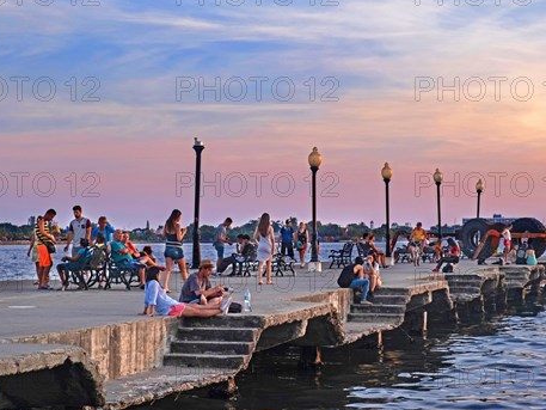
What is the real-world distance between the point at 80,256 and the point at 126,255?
930mm

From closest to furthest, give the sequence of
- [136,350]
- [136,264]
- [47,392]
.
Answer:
1. [47,392]
2. [136,350]
3. [136,264]

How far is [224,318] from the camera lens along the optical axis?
1406cm

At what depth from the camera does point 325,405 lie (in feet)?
51.5

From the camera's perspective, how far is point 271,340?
51.4ft

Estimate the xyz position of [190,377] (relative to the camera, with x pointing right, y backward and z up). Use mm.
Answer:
(-1064, -12864, -2222)

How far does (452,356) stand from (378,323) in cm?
270

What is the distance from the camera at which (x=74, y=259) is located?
67.9 ft

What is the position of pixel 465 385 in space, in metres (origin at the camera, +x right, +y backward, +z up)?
(3.62, -18.63, -3.39)

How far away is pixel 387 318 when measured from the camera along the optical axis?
21.4 meters

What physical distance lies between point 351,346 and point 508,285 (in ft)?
55.0

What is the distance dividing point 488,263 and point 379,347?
21.2m

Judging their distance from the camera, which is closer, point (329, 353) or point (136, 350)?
point (136, 350)

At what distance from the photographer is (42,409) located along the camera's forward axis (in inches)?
433

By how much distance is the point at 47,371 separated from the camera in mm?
10685

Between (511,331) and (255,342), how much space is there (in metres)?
17.7

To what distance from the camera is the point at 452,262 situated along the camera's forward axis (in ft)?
109

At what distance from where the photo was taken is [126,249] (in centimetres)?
2079

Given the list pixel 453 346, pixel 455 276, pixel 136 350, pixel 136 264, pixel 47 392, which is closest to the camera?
pixel 47 392

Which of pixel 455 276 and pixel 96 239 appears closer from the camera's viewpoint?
pixel 96 239

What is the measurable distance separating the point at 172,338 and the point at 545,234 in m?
39.6

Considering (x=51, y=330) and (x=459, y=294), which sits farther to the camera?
(x=459, y=294)

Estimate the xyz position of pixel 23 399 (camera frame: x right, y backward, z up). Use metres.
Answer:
(-2.71, -10.83, -2.11)
